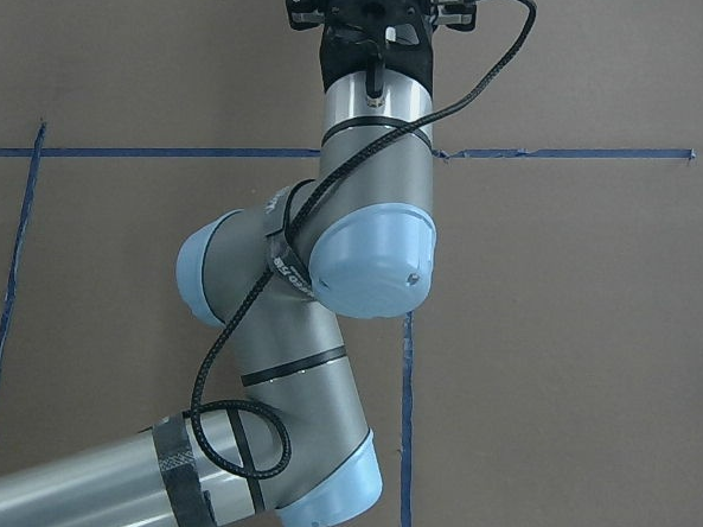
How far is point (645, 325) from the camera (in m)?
0.831
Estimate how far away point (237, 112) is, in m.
0.914
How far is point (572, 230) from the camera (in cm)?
86.5
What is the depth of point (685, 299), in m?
0.844
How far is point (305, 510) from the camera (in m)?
0.547
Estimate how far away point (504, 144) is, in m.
0.900
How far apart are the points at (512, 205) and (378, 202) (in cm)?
40.0
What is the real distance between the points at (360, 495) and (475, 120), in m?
0.480
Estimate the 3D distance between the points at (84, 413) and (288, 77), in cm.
41.3
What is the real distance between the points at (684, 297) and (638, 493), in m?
0.203
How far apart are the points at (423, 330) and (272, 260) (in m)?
0.315
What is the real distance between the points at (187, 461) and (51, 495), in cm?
8.1
